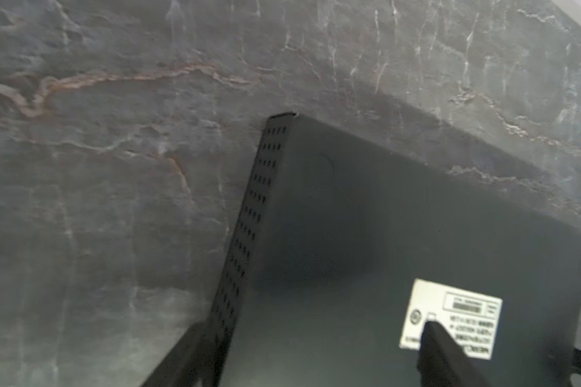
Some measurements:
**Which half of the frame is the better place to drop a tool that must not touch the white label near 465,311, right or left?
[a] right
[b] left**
b

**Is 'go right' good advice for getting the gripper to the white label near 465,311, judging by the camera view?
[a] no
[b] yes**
b

